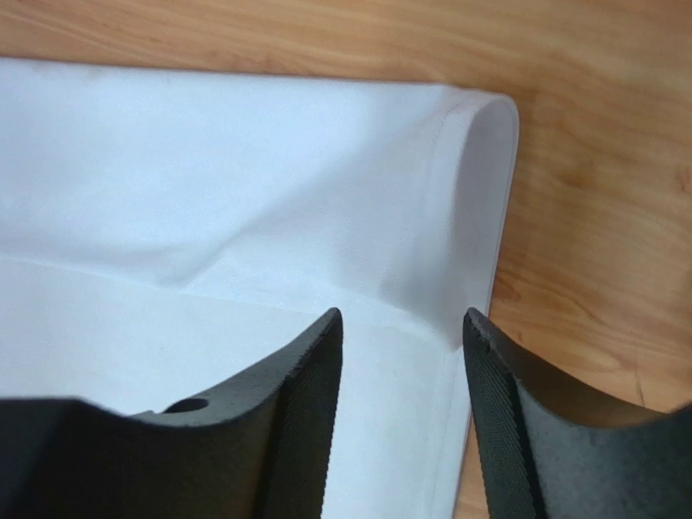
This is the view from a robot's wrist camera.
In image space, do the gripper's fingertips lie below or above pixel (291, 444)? above
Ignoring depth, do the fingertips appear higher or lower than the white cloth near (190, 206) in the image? lower
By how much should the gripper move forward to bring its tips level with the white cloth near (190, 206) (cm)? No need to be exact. 9 centimetres
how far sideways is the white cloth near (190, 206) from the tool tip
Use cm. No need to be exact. left: 11 centimetres
